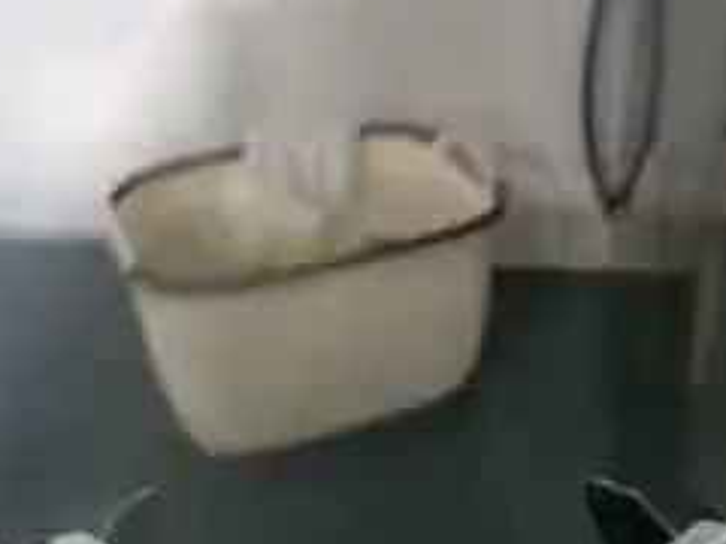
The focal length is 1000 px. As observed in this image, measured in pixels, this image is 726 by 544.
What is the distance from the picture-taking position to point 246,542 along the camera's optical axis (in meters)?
0.944

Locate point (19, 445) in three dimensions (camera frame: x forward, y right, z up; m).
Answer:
(1.098, -0.382, -0.193)

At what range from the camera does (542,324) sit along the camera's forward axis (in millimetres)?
1271

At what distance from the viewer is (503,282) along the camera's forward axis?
4.548ft

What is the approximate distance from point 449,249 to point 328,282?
0.137 m

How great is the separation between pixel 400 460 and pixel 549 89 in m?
0.550

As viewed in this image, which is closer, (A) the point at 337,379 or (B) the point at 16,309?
(A) the point at 337,379

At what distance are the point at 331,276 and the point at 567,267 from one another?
51.9cm

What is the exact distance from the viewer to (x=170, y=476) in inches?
40.73

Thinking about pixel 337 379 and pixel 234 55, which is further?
pixel 234 55

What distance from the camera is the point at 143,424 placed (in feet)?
3.683

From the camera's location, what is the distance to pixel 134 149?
1.439 metres

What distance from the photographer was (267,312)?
0.995 meters

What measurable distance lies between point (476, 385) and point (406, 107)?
407 millimetres

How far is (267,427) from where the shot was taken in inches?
41.87

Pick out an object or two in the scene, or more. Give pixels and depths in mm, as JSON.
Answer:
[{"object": "beige bin", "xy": [307, 279], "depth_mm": 995}]

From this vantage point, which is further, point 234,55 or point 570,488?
point 234,55

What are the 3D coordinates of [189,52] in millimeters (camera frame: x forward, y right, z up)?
(1353, -237, 298)
